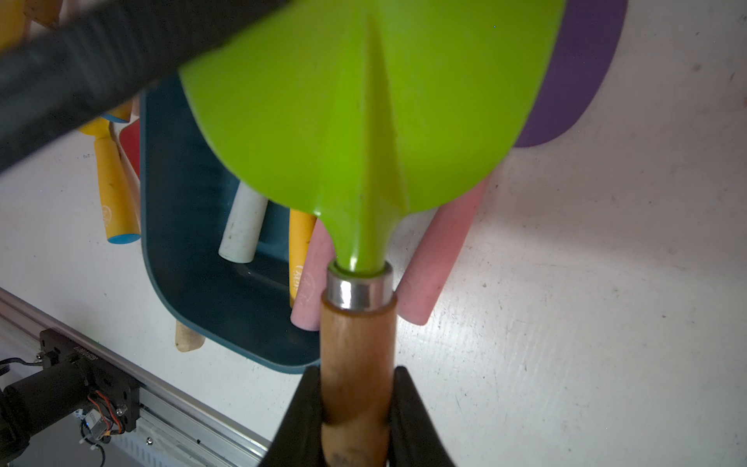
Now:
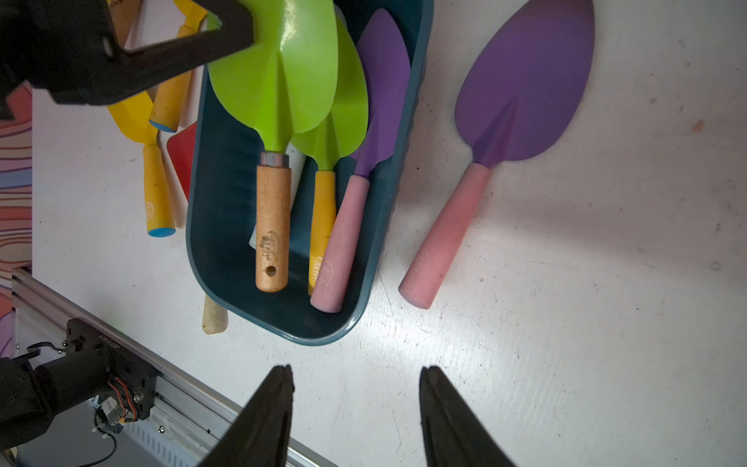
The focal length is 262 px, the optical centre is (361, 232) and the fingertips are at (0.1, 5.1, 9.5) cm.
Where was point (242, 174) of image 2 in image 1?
[208, 173]
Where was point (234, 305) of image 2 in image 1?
[202, 326]
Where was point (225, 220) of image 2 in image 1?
[189, 227]
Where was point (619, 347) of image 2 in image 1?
[641, 358]
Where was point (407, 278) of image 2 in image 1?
[400, 290]
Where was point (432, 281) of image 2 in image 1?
[428, 294]
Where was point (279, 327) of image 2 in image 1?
[253, 353]
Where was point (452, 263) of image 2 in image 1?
[451, 270]
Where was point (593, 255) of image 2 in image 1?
[614, 256]
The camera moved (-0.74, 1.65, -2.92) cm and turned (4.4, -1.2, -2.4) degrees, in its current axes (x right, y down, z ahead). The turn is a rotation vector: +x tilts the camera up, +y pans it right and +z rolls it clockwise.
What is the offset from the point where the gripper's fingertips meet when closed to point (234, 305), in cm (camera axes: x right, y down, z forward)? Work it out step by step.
In image 1: (202, 326)
Lens distortion: small
With the camera's turn undone = (202, 326) rotated by (-4.4, 1.2, 2.4) degrees = (201, 341)
Shift in y = 341 - 305 = 36 px
Pixels from centre = 341 - 232 = 109 px
Depth = (focal length * move down - pixels from centre * move ahead) / shift = (262 * 1.65 - 109 * (-2.92)) / 36 = (432.3 - (-318.28)) / 36 = 750.58 / 36 = 20.8 cm
Right of the camera ≈ -10.0 cm
Down from the camera ≈ 5.4 cm
Offset = (right, down, depth) - fingertips = (-10.0, 5.4, 20.8) - (0.1, 5.1, 9.5) = (-10.1, 0.3, 11.3) cm
Between the fingers? no
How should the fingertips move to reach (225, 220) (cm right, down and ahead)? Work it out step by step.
In image 1: (189, 227)
Lens distortion: small
With the camera's turn undone = (189, 227) rotated by (-4.4, 1.2, 2.4) degrees = (197, 240)
Shift in x = 197 - 225 = -28 px
Pixels from centre = 197 - 361 = -164 px
Depth = (focal length * move right - pixels from centre * move ahead) / shift = (262 * (-0.74) - (-164) * (-2.92)) / (-28) = (-193.88 - 478.88) / (-28) = -672.76 / (-28) = 24.0 cm
Right of the camera = (x - centre x) * depth / focal length = (225 - 361) * 24.0 / 262 = -12.5 cm
Down from the camera = (y - centre y) * depth / focal length = (220 - 232) * 24.0 / 262 = -1.1 cm
Offset = (right, down, depth) - fingertips = (-12.5, -1.1, 24.0) - (0.1, 5.1, 9.5) = (-12.6, -6.2, 14.5) cm
Between the fingers? no
